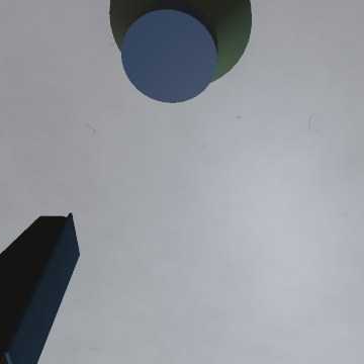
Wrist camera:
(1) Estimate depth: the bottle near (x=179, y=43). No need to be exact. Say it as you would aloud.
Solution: Seventeen centimetres
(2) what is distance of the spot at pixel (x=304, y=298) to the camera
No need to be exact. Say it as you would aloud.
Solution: Forty-one centimetres
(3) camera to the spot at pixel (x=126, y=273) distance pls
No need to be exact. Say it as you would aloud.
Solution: Forty-one centimetres
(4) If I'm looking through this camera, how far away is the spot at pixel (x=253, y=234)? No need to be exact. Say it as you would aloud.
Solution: Thirty-eight centimetres
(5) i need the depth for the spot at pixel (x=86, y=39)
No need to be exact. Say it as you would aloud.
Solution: Thirty-two centimetres
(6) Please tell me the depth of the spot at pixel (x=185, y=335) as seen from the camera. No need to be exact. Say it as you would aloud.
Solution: Forty-four centimetres
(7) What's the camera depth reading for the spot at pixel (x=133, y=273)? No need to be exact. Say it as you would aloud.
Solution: Forty-one centimetres
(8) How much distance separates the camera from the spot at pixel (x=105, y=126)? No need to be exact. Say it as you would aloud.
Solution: Thirty-four centimetres
